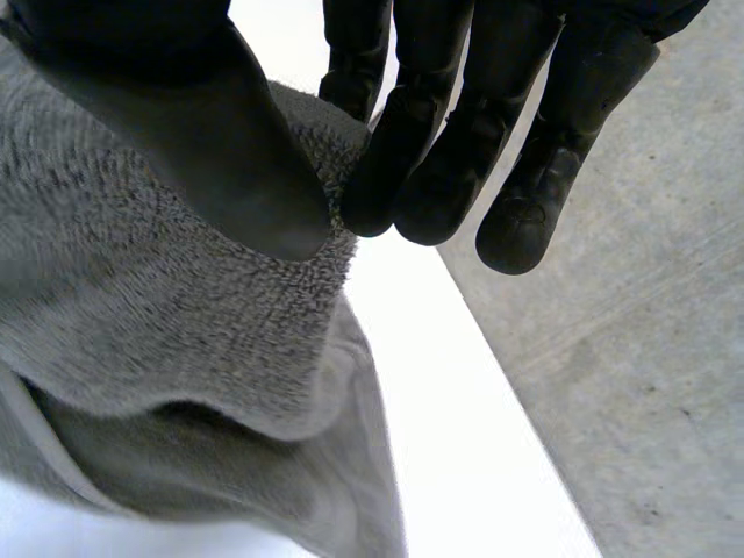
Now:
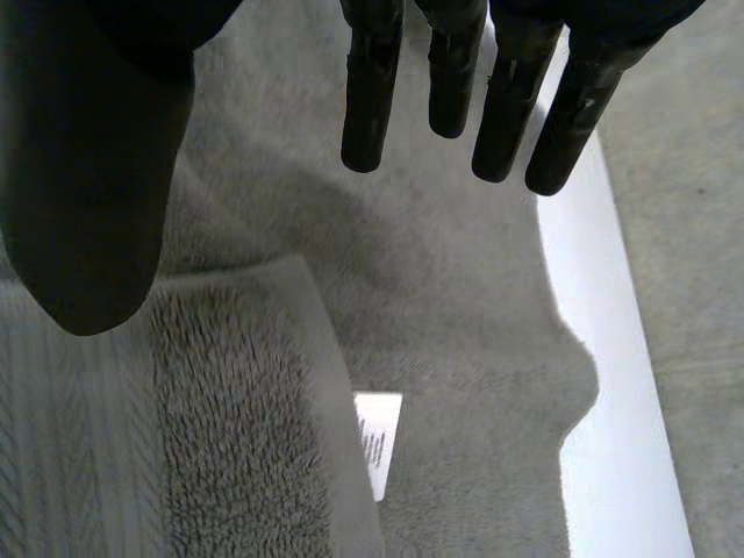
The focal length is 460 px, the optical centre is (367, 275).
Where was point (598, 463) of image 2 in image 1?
[476, 478]
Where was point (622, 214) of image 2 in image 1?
[446, 256]
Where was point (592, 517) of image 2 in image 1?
[481, 527]
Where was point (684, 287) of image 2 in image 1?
[506, 303]
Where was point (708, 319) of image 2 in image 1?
[529, 322]
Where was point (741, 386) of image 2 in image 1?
[566, 368]
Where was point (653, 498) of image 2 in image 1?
[534, 485]
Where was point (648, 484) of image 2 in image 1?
[526, 476]
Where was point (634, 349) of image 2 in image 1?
[485, 366]
